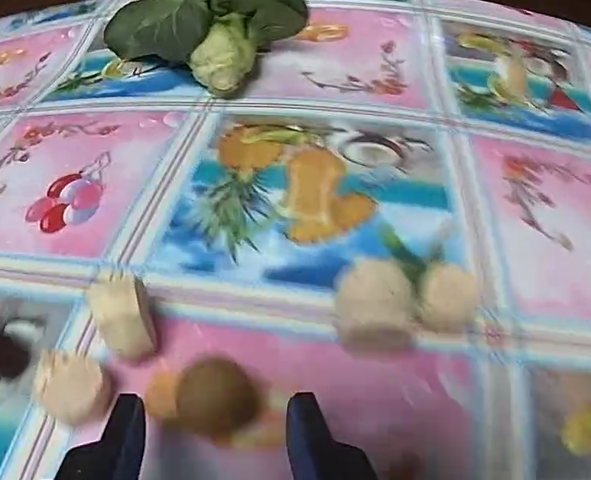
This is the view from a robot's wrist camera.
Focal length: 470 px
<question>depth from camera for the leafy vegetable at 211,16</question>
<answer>0.268m</answer>
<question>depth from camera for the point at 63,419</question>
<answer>0.123m</answer>
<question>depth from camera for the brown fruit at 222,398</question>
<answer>0.120m</answer>
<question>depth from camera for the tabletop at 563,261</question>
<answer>0.187m</answer>
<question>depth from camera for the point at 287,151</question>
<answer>0.237m</answer>
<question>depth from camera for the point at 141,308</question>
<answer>0.139m</answer>
